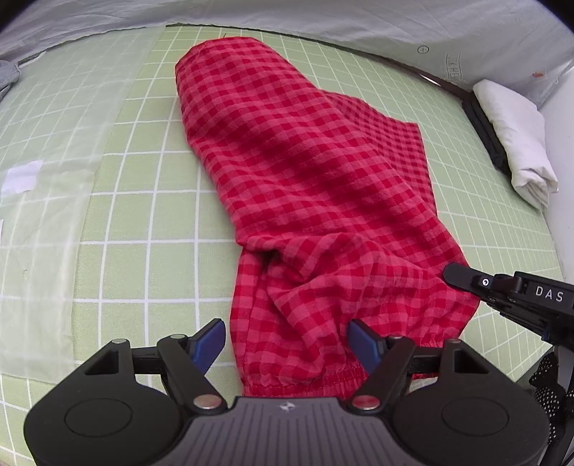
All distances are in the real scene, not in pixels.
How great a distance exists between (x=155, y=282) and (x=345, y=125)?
199mm

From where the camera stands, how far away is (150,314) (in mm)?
169

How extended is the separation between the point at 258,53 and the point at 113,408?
29.0cm

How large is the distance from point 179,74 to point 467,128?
1.980 feet

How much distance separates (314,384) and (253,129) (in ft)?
0.637

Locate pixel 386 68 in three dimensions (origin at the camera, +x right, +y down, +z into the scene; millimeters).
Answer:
(222, -423, 442)

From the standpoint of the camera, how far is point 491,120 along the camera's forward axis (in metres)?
0.422

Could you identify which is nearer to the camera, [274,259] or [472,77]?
[274,259]

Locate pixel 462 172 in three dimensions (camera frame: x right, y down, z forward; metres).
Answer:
(0.295, -0.147, 0.357)

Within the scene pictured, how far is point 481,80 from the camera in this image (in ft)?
1.417

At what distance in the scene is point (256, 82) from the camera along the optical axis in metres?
0.200

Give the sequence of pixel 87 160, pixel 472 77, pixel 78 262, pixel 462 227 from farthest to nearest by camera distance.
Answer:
pixel 472 77, pixel 462 227, pixel 87 160, pixel 78 262

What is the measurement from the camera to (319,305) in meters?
0.163

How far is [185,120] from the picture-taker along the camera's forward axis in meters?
0.216

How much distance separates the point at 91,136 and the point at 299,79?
218 millimetres

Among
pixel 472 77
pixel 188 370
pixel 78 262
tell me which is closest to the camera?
pixel 188 370

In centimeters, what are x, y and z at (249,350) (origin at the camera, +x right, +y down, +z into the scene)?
(-2.3, 5.8, 16.5)

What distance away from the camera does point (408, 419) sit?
5.0 cm

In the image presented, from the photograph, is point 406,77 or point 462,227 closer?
point 462,227

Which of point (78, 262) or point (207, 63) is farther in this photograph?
point (207, 63)

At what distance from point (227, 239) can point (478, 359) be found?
0.599ft

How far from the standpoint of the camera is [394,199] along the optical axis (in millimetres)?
191

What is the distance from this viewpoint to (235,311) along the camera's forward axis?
175 millimetres
